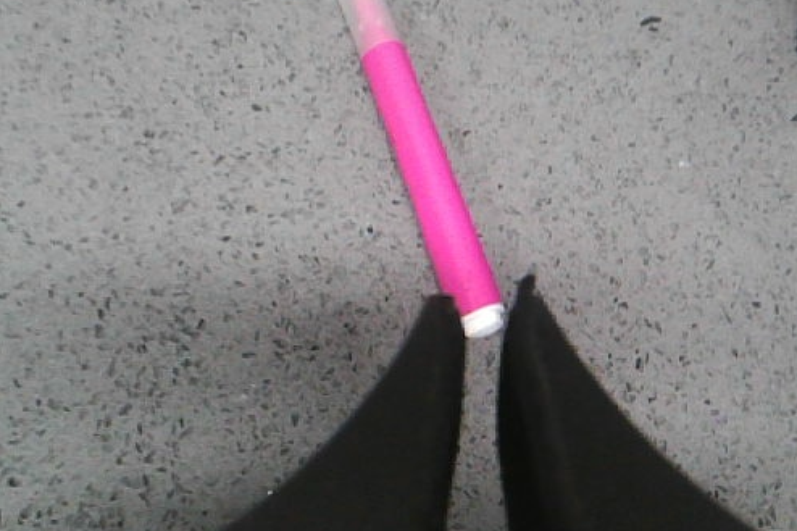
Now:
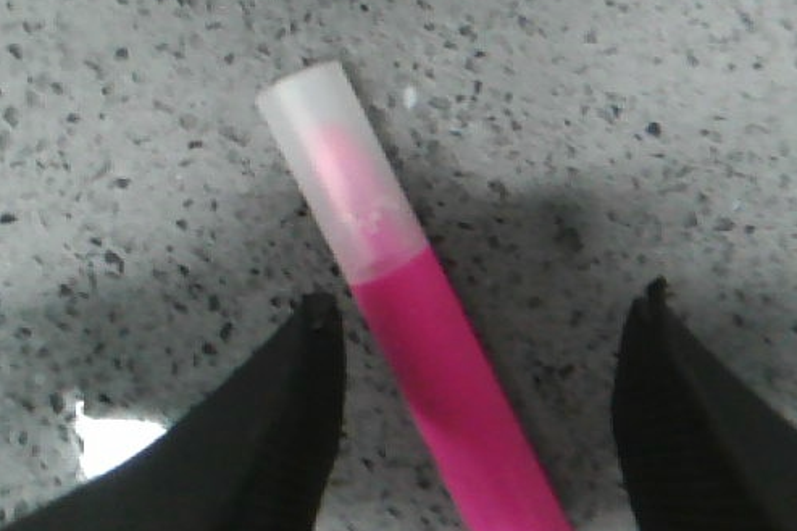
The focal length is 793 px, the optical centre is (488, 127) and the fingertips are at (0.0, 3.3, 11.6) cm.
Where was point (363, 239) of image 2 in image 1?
[374, 28]
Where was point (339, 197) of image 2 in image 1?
[365, 11]
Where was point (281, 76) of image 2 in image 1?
out of view
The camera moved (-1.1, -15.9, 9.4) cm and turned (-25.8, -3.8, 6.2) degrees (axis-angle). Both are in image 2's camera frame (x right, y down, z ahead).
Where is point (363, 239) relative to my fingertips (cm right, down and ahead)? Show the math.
Match in image 1: (374, 28)
Lens distortion: small
Corrected for the turn = (374, 28) rotated by (25.8, 3.8, -6.2) degrees = (379, -369)
Shift in y = -369 - 239 = -608 px
Pixels from centre = -369 - 127 = -496 px
Depth = (focal length * move down - pixels from centre * move ahead) / shift = (793 * (-15.9) - (-496) * 9.4) / (-608) = (-12608.7 - (-4662.4)) / (-608) = -7946.3 / (-608) = 13.1 cm
Right of the camera = (x - centre x) * depth / focal length = (363 - 488) * 13.1 / 793 = -2.1 cm
Down from the camera = (y - centre y) * depth / focal length = (239 - 127) * 13.1 / 793 = 1.9 cm
From the fingertips = (right, down, depth) - fingertips = (-2.1, 1.9, 13.1) - (0.0, 3.3, 11.6) = (-2.1, -1.4, 1.5) cm
Between the fingers? no
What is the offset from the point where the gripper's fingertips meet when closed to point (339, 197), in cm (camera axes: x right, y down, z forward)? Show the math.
Match in image 1: (365, 11)
Lens distortion: small
Corrected for the turn = (365, 11) rotated by (25.8, 3.8, -6.2) degrees = (365, -391)
Shift in y = -391 - 197 = -588 px
Pixels from centre = -391 - 127 = -518 px
Depth = (focal length * move down - pixels from centre * move ahead) / shift = (793 * (-15.9) - (-518) * 9.4) / (-588) = (-12608.7 - (-4869.2)) / (-588) = -7739.5 / (-588) = 13.2 cm
Right of the camera = (x - centre x) * depth / focal length = (339 - 488) * 13.2 / 793 = -2.5 cm
Down from the camera = (y - centre y) * depth / focal length = (197 - 127) * 13.2 / 793 = 1.2 cm
From the fingertips = (right, down, depth) - fingertips = (-2.5, 1.2, 13.2) - (0.0, 3.3, 11.6) = (-2.5, -2.1, 1.6) cm
Between the fingers? no
